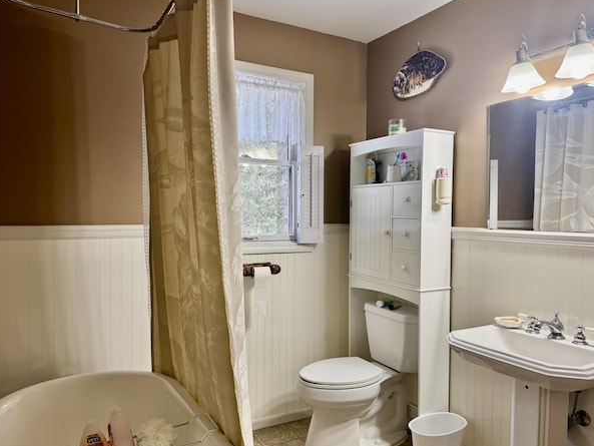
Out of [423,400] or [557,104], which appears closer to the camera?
[557,104]

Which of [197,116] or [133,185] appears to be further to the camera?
[133,185]

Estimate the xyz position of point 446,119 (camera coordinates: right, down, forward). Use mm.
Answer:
(856, -591, 2575)

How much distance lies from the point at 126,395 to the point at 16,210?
1.02m

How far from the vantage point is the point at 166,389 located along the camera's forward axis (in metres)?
1.85

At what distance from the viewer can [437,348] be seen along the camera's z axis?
2471 millimetres

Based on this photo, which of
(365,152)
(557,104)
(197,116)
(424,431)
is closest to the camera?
(197,116)

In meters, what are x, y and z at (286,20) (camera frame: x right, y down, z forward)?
(-0.06, -1.27, 2.83)

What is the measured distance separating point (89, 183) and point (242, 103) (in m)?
1.03

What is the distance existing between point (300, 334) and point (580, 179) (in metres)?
1.82

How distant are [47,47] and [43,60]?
68 millimetres

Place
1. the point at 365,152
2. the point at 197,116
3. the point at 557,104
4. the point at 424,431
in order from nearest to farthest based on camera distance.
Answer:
the point at 197,116, the point at 557,104, the point at 424,431, the point at 365,152

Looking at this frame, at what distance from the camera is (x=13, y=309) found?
2.13 meters

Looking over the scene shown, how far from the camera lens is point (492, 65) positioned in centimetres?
231

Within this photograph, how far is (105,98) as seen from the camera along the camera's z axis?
234 cm

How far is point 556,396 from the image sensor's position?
1.73 m

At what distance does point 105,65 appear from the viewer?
2.34 meters

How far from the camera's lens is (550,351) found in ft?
6.12

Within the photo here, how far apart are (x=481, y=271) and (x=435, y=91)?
3.54 ft

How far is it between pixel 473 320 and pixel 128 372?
1750 millimetres

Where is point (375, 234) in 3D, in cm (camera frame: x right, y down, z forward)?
(48, 7, 277)

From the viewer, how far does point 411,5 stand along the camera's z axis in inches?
103

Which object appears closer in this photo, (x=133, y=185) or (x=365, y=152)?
(x=133, y=185)
